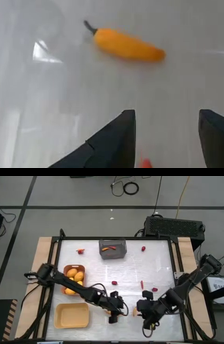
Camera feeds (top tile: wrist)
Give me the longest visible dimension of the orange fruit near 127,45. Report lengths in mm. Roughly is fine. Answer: Around 56 mm.
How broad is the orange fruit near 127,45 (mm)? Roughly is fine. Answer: Around 17 mm.
